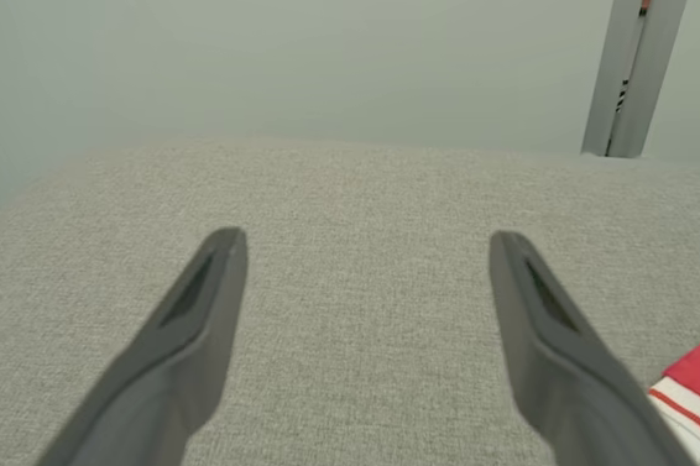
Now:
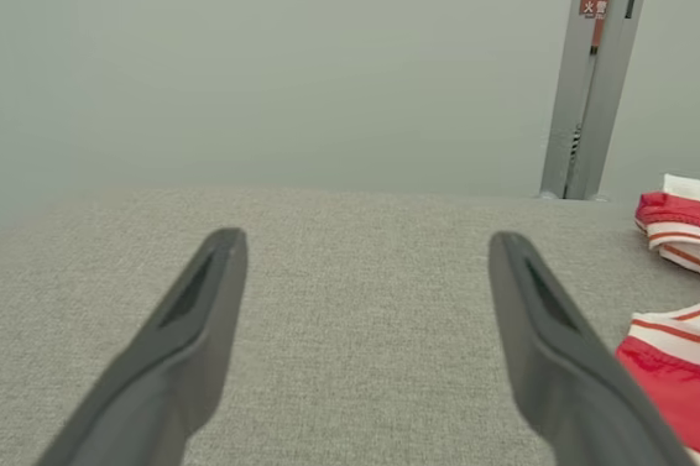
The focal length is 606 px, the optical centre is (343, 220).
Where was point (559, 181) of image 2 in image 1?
[602, 138]
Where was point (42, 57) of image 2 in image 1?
[79, 7]
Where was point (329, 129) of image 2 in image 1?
[366, 83]
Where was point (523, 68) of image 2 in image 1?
[570, 22]
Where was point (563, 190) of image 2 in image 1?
[606, 148]
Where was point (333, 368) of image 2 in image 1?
[377, 315]
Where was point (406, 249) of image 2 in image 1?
[449, 200]
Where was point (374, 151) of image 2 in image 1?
[411, 107]
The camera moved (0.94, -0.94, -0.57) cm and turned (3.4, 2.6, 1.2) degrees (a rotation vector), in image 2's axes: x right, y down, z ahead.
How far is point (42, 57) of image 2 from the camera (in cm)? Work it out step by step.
Same point in image 1: (79, 7)
Lens distortion: small
Corrected for the turn = (79, 7) rotated by (-3.4, -2.6, -1.2) degrees = (47, 48)
Disparity in y = 48 - 57 = -9 px, too small to triangulate
Estimated depth: about 76.7 cm
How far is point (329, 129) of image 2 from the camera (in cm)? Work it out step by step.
Same point in image 1: (366, 83)
Lens distortion: small
Corrected for the turn = (366, 83) rotated by (-3.4, -2.6, -1.2) degrees = (336, 120)
Disparity in y = 120 - 129 = -9 px, too small to triangulate
Estimated depth: about 78.2 cm
